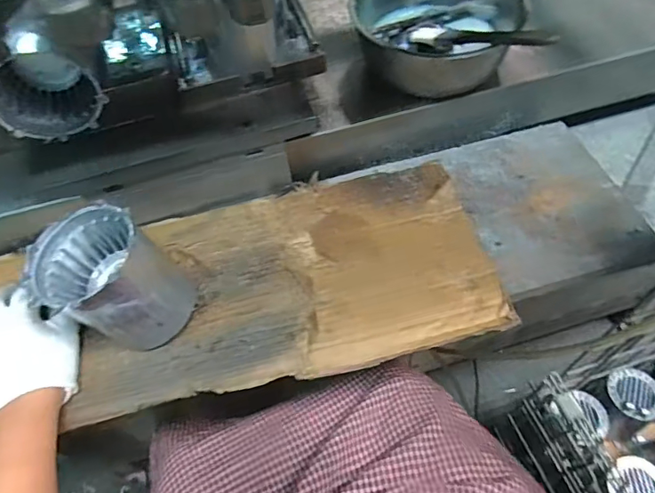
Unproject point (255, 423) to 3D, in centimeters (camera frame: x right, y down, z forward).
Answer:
(-9.2, 22.6, 65.0)

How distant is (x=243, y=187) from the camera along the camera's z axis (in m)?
0.557

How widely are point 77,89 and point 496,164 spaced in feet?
1.509

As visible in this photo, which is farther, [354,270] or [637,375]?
[637,375]

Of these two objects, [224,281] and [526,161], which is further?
[526,161]

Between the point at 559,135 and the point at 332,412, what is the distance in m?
0.441

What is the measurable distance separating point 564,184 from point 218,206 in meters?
0.392

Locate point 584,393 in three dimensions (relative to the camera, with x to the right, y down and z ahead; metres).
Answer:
(0.428, 0.244, 0.837)

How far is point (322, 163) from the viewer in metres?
0.600

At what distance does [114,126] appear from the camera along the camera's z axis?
510mm

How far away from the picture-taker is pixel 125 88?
49.8 cm

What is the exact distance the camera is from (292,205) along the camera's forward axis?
55.2cm

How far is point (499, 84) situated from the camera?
1.836 feet

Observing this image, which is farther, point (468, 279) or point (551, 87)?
point (551, 87)

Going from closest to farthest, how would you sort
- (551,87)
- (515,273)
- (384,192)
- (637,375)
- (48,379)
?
(48,379), (515,273), (384,192), (551,87), (637,375)

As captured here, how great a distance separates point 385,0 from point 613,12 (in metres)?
0.300

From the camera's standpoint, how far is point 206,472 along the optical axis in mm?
593

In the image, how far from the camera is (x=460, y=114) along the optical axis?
58.6 cm

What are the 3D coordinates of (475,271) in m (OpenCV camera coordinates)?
(0.143, 0.024, 0.482)

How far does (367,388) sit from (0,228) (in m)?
0.476

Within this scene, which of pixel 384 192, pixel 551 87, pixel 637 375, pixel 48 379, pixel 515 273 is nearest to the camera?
pixel 48 379

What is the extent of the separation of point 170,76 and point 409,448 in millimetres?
465

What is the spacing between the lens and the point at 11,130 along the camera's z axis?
45.1 centimetres
